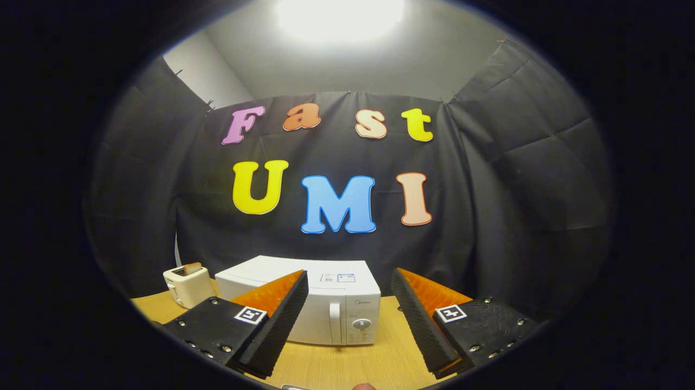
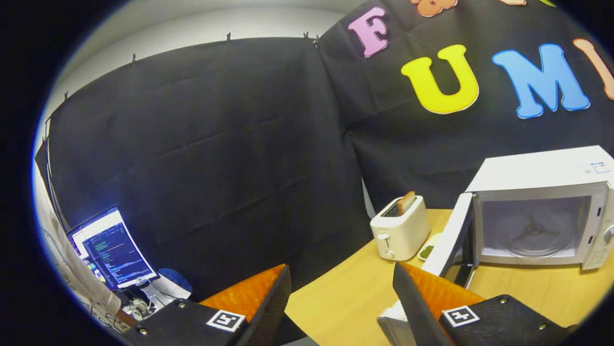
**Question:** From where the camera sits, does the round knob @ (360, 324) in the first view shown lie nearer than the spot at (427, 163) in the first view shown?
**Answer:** yes

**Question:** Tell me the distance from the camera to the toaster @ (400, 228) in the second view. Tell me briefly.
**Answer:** Close to 0.52 m.

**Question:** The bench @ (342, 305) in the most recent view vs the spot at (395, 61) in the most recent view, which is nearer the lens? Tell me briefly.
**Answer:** Closer: the bench @ (342, 305) in the most recent view

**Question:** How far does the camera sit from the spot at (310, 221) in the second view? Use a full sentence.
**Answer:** The camera is 1.00 m from the spot at (310, 221) in the second view.

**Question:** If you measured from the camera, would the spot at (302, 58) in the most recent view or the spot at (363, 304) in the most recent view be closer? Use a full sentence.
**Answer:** That would be the spot at (363, 304) in the most recent view.

